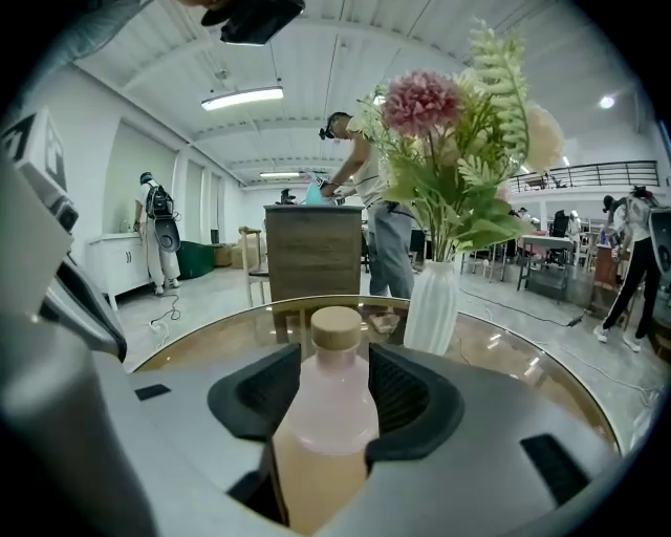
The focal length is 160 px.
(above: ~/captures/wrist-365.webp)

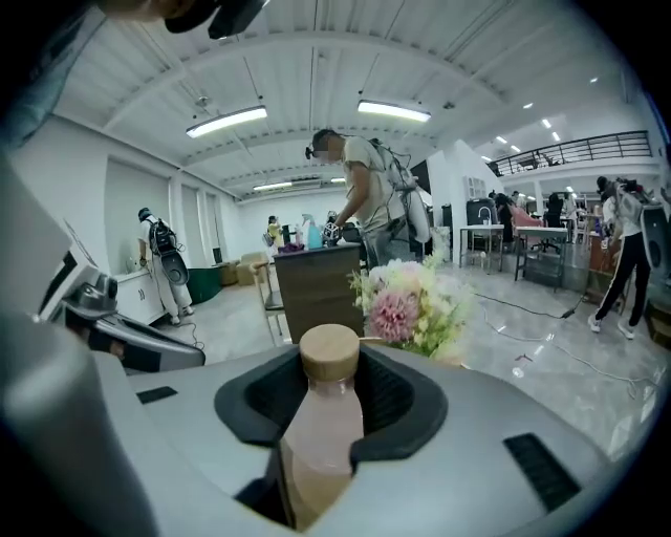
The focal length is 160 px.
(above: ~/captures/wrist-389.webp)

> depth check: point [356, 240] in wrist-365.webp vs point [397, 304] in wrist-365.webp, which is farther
That's point [356, 240] in wrist-365.webp.
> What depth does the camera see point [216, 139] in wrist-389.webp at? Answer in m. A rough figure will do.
It's roughly 1.94 m from the lens.
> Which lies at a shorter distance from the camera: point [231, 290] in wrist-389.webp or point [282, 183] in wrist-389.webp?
Point [231, 290] in wrist-389.webp is closest.
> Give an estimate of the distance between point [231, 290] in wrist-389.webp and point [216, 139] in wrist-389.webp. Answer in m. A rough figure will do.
roughly 2.91 m
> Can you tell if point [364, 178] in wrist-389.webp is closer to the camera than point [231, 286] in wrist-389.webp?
Yes.
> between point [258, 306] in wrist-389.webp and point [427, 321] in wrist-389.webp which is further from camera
The more distant is point [258, 306] in wrist-389.webp.
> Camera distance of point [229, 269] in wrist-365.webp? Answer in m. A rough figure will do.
It's about 2.89 m away.
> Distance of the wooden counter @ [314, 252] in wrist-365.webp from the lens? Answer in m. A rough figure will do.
Its depth is about 0.74 m.
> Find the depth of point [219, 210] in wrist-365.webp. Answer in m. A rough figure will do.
About 3.80 m from the camera.
